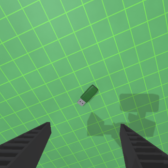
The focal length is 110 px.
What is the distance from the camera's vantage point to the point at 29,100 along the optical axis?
0.227m

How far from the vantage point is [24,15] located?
19.0 cm

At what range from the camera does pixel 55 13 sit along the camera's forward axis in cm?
18.4

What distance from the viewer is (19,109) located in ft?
0.770

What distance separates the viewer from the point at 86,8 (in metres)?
0.178

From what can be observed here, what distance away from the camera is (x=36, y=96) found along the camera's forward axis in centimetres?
22.4

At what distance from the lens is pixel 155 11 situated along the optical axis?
0.551 ft
